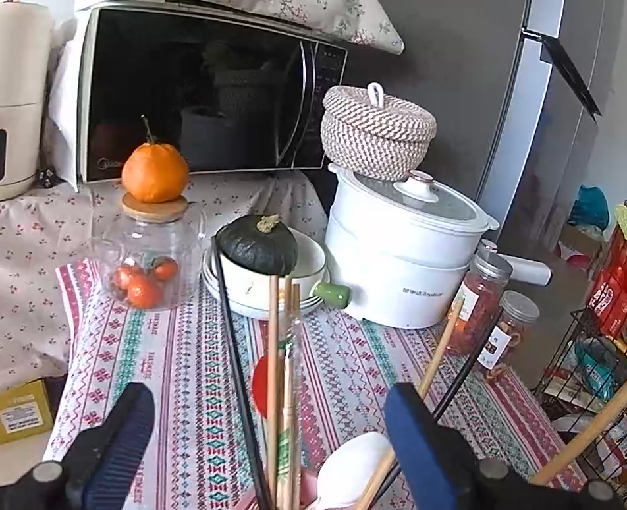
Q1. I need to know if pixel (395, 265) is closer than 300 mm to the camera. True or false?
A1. False.

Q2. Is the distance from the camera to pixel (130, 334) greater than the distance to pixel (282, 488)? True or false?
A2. True.

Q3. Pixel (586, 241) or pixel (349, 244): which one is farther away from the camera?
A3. Pixel (586, 241).

